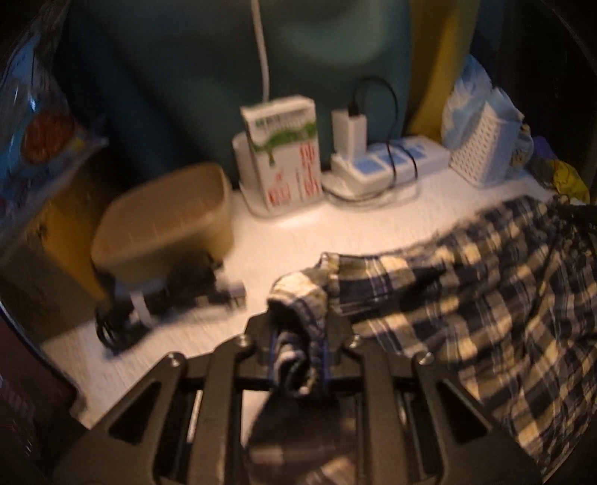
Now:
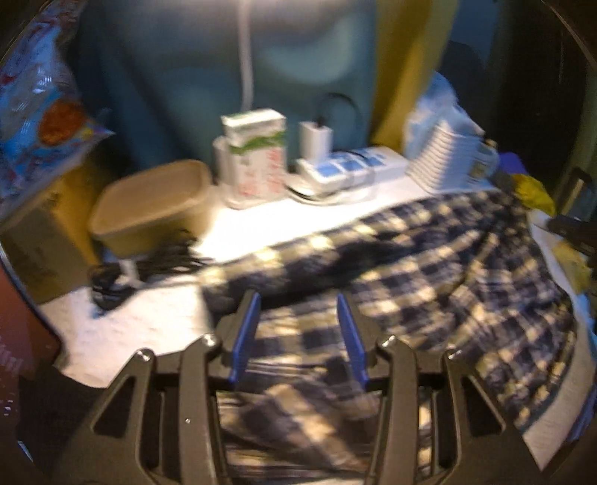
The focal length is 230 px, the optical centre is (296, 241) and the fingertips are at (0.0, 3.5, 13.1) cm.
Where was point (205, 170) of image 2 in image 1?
[224, 175]
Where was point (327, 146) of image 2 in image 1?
[364, 138]
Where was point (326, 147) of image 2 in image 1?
[364, 139]
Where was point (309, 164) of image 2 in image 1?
[346, 160]
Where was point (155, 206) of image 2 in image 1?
[168, 223]
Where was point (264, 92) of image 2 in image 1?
[285, 78]
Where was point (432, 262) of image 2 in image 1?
[511, 283]
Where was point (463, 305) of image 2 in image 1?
[535, 340]
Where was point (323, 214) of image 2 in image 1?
[369, 220]
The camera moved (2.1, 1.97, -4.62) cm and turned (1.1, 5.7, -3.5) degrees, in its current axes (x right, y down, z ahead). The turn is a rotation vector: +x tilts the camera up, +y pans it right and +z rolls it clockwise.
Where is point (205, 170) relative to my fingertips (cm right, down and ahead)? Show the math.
Match in image 1: (224, 175)
Lens distortion: small
Corrected for the turn = (224, 175) rotated by (-1.1, -5.7, 3.5) degrees = (203, 172)
Disparity in x = 203 − 205 = -2 px, too small to triangulate
Depth by eye ≈ 26.6 cm
Right of the camera ≈ -11.6 cm
Down from the camera ≈ -9.0 cm
From the fingertips = (right, down, depth) − fingertips = (-11.6, -9.0, 26.6) − (0.0, 3.5, 13.1) = (-11.6, -12.5, 13.5) cm
Between the fingers? no
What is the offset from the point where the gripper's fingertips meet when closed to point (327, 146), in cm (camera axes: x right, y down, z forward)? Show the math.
Match in image 1: (364, 138)
Lens distortion: too large to triangulate
Depth by eye ≈ 31.5 cm
Right of the camera ≈ 4.6 cm
Down from the camera ≈ -14.0 cm
From the fingertips = (right, down, depth) − fingertips = (4.6, -14.0, 31.5) − (0.0, 3.5, 13.1) = (4.6, -17.5, 18.4) cm
Between the fingers? no
